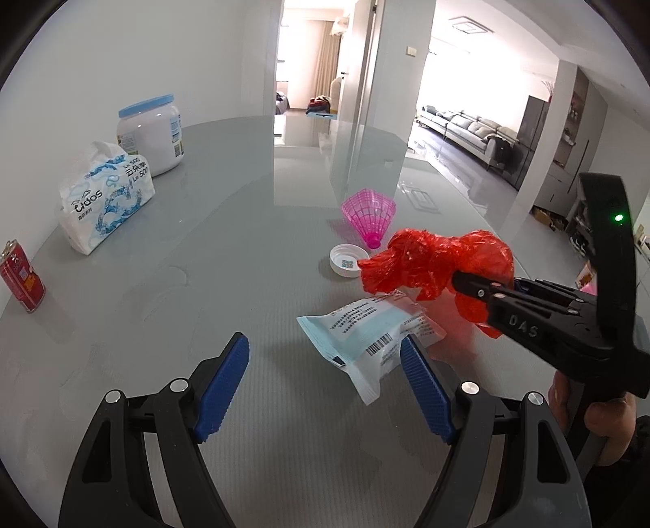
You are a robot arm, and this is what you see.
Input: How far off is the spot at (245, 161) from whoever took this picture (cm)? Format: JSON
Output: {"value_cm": 45.2}
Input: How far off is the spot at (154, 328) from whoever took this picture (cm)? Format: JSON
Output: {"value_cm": 18.2}
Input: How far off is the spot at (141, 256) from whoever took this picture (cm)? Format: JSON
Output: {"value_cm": 24.0}
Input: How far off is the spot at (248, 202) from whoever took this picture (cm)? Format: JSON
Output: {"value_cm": 33.9}
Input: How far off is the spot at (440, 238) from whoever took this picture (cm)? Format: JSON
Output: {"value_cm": 18.9}
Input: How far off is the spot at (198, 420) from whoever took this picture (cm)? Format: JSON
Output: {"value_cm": 6.1}
